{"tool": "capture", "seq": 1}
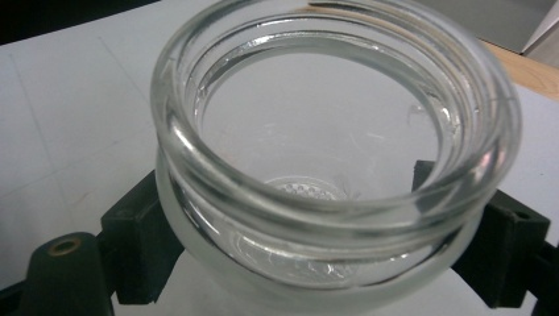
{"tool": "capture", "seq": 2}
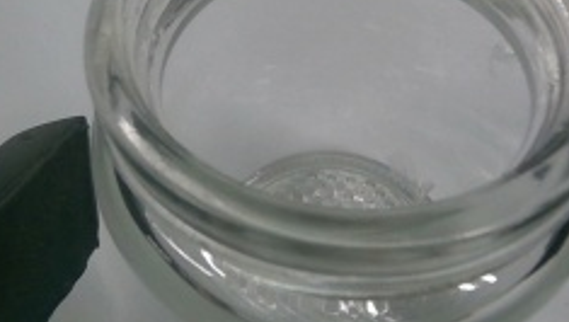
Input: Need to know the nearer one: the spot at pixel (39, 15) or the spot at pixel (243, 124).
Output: the spot at pixel (243, 124)
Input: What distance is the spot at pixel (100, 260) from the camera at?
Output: 0.152 m
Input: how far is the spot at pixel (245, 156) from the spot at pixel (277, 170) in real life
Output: 0.011 m
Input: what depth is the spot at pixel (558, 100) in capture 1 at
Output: 0.288 m
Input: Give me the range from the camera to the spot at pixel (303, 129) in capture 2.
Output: 0.168 m
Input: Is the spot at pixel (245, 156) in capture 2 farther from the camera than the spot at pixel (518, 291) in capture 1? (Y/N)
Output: Y
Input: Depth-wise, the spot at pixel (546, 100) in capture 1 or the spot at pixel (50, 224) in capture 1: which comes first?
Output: the spot at pixel (50, 224) in capture 1
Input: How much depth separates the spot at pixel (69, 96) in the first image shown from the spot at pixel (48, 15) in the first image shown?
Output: 0.098 m
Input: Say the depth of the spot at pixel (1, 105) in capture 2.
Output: 0.181 m
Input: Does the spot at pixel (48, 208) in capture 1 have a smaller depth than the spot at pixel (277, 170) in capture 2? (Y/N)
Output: N
